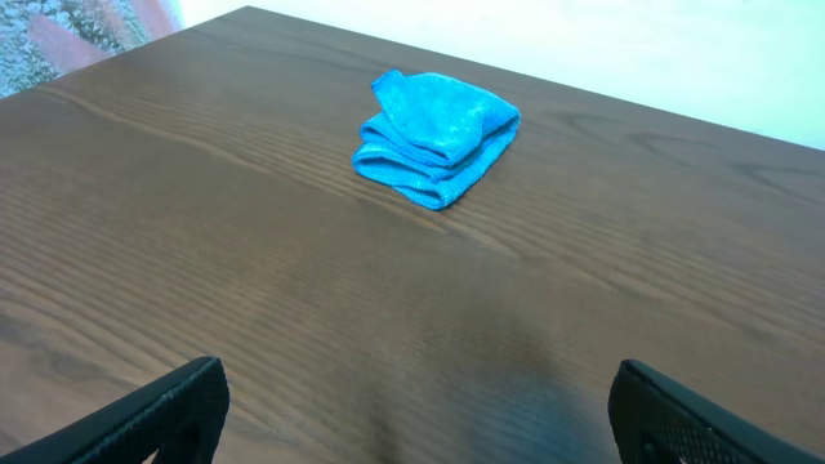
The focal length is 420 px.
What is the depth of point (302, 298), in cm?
27.5
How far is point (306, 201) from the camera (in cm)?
34.3
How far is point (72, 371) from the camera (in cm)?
22.6
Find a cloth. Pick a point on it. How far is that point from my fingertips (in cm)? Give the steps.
Where the fingertips would meet: at (411, 380), depth: about 9.5 cm
Cloth: at (440, 133), depth: about 36.3 cm
Ahead = object depth - fingertip depth = 36.3 - 9.5 = 26.8 cm
Right of the fingertips: about 2.2 cm
Down from the fingertips: about -12.0 cm
Distance = sqrt(ahead^2 + right^2 + down^2) = sqrt(26.8^2 + 2.2^2 + (-12.0)^2) = 29.4 cm
